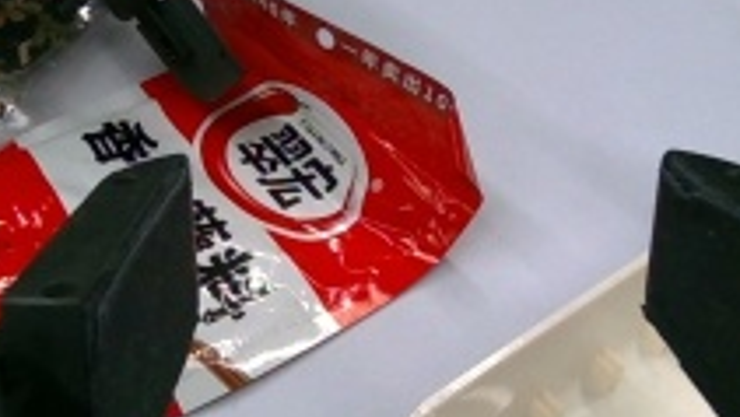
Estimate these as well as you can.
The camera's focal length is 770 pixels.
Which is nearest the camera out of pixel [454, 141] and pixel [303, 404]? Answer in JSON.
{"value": "pixel [303, 404]"}

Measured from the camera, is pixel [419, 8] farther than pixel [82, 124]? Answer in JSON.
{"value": true}

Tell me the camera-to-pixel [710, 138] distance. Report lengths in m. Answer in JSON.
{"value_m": 0.323}

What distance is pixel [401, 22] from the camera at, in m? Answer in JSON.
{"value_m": 0.373}

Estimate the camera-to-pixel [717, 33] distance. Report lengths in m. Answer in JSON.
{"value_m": 0.369}

